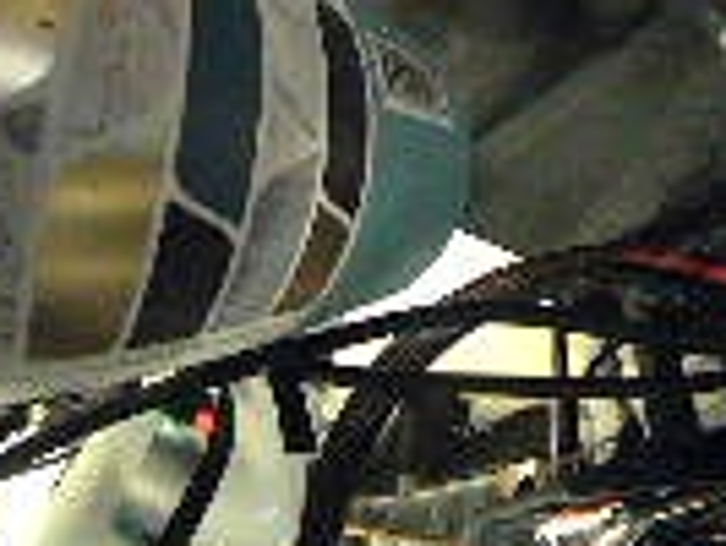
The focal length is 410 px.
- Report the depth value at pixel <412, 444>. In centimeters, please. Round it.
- 207 centimeters
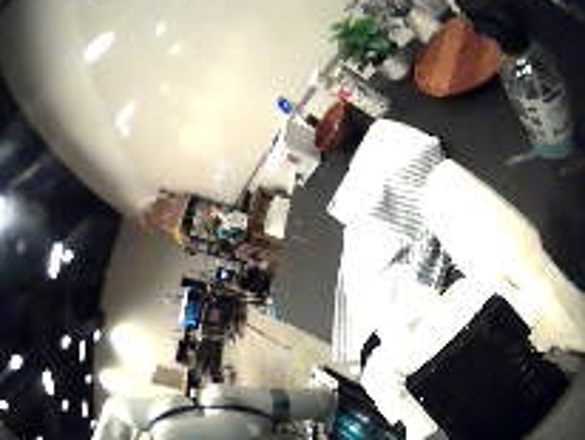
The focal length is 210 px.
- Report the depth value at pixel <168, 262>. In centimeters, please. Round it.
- 516 centimeters
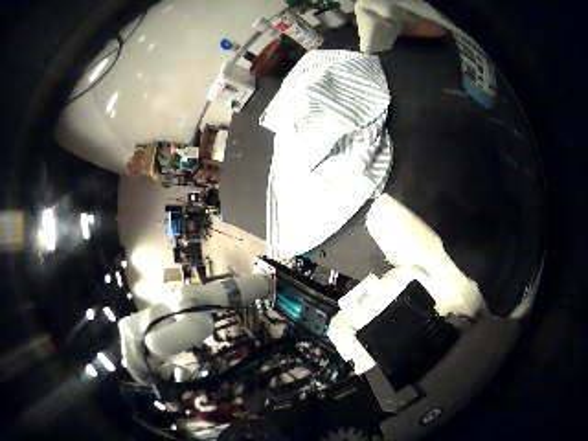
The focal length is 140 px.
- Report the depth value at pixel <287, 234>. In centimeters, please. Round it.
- 29 centimeters
